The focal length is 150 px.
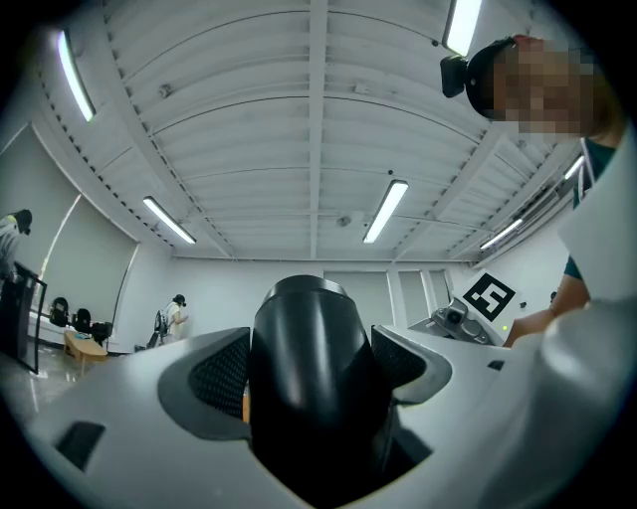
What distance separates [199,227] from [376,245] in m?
3.59

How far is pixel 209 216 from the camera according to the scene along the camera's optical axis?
222.7 centimetres

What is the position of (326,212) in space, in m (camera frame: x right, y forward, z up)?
(0.139, 2.211, 0.654)

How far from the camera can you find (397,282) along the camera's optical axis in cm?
352.6

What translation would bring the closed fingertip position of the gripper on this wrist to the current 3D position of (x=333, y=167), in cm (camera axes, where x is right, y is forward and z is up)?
(18.3, 150.7, 109.4)

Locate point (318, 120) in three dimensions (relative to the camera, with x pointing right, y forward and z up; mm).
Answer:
(3, 1028, 1154)

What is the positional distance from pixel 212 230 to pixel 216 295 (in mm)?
1560

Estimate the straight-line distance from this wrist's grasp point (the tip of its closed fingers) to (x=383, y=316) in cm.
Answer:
369.6

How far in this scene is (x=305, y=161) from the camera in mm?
1544

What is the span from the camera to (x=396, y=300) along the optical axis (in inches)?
130.62

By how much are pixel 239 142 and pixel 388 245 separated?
333.9 centimetres

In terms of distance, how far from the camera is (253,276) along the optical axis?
131.67 inches

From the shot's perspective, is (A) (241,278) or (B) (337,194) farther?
(A) (241,278)

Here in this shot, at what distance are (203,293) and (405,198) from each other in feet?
15.02

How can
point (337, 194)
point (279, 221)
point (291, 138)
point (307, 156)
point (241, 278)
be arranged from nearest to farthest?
point (291, 138)
point (307, 156)
point (337, 194)
point (279, 221)
point (241, 278)

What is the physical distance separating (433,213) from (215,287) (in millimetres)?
4778

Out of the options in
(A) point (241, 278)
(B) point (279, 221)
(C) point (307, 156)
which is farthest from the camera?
(A) point (241, 278)

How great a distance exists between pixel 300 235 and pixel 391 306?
2.70 metres

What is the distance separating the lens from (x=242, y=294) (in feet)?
10.31

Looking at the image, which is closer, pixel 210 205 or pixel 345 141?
pixel 345 141

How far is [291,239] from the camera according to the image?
3.03 metres

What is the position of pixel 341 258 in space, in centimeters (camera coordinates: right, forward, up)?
(56.2, 345.5, -8.2)

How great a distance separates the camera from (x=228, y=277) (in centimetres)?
328.8

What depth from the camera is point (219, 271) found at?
333.6 cm

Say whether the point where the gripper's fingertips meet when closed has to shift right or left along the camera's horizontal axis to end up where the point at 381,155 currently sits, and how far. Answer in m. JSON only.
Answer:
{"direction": "right", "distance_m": 0.717}

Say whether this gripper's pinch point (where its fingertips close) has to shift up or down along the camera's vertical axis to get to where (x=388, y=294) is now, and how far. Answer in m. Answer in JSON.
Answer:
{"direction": "down", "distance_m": 0.917}

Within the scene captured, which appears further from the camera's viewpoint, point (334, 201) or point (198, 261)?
point (198, 261)
